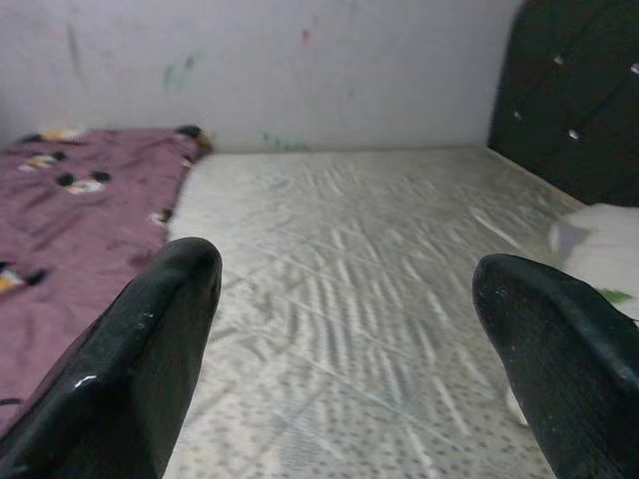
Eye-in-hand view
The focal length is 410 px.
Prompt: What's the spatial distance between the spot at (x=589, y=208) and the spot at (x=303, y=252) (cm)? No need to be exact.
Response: 61 cm

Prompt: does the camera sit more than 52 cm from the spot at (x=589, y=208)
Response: Yes

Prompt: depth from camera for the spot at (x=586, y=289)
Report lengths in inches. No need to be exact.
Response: 3 in

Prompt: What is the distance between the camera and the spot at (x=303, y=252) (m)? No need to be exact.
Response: 0.86 m

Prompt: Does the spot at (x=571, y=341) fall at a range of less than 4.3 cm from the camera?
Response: No

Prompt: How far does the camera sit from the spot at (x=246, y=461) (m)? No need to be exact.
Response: 0.47 m

